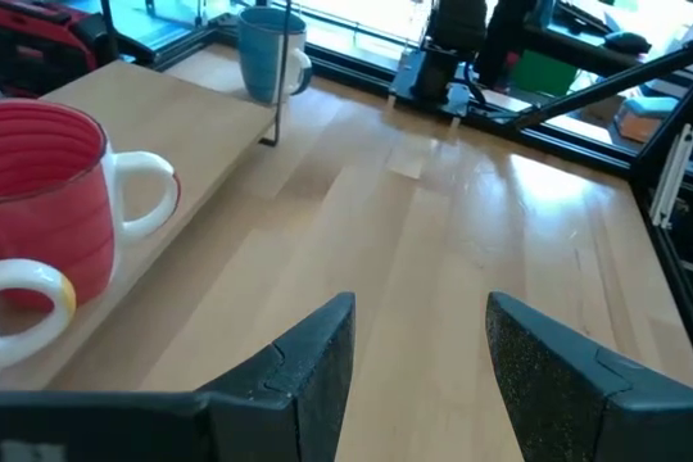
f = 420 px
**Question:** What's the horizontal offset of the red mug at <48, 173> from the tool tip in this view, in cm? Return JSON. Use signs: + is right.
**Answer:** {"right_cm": -20.8}

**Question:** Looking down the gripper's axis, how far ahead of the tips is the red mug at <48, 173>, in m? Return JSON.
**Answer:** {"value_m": 0.144}

